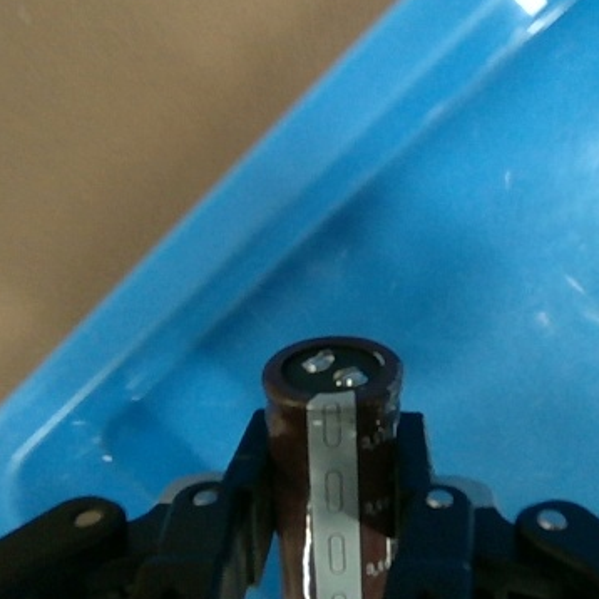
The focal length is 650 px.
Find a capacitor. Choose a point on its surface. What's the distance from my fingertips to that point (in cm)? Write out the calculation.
Where the fingertips would meet: at (337, 471), depth ≈ 16.4 cm
Capacitor: at (332, 462), depth ≈ 12.8 cm
Ahead = object depth − fingertip depth = 12.8 − 16.4 = -3.6 cm
Right of the fingertips ≈ 0.1 cm
Down from the fingertips ≈ -1.6 cm
Total distance = √(ahead² + right² + down²) = √((-3.6)² + 0.1² + (-1.6)²) = 3.9 cm
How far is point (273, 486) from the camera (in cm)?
14.1
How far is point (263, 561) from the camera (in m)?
0.135
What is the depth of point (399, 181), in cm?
16.7
